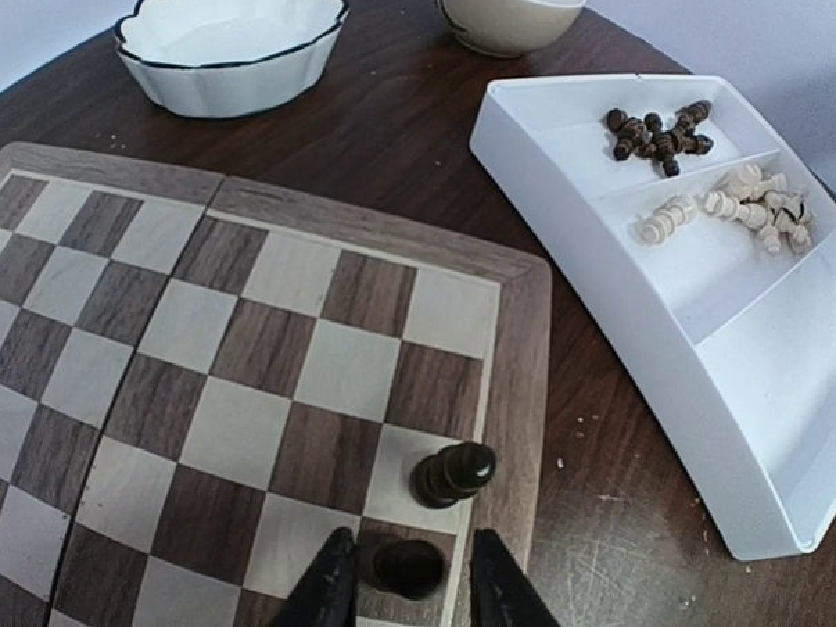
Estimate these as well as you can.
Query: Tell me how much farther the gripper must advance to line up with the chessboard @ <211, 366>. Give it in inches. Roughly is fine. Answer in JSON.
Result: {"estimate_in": 2}
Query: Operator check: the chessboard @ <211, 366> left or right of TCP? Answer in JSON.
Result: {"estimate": "left"}
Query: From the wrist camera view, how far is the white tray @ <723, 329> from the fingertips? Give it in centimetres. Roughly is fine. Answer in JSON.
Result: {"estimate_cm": 22}
